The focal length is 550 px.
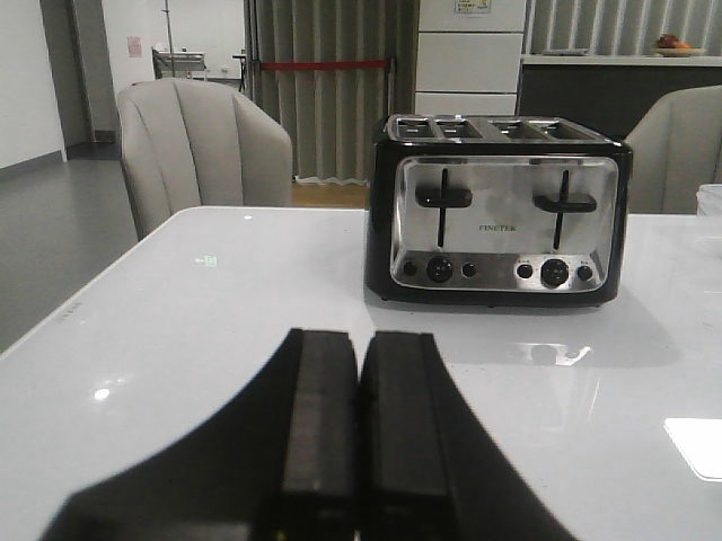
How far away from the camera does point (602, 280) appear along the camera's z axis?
56.3 centimetres

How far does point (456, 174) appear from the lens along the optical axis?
539 mm

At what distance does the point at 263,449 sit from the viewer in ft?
0.250

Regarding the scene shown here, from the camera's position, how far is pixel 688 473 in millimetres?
366

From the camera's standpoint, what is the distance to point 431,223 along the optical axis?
556 mm

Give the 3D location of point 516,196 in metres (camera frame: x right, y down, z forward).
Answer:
(0.151, -0.048, 0.543)

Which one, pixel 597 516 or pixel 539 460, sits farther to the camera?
pixel 539 460

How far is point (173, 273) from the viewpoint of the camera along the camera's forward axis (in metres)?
0.674

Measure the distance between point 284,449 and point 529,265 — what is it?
1.697 ft

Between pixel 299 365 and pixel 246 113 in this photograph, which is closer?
pixel 299 365

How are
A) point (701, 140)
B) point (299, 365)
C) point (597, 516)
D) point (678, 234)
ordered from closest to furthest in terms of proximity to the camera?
point (299, 365) → point (597, 516) → point (678, 234) → point (701, 140)

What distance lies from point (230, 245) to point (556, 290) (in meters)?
0.435

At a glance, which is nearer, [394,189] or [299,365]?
[299,365]

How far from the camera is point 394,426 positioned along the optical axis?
0.277ft

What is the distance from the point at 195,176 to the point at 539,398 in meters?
1.337

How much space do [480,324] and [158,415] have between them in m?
0.310

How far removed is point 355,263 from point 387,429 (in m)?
0.628

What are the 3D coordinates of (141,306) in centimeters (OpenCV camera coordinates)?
(-23.3, 6.4, 58.8)

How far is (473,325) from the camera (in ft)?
1.824

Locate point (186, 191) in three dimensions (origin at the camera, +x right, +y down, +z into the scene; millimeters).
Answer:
(-492, -153, 1556)

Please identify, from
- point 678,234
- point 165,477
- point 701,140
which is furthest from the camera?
point 701,140

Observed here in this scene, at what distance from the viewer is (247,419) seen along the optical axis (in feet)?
0.274

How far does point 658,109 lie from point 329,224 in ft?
4.086
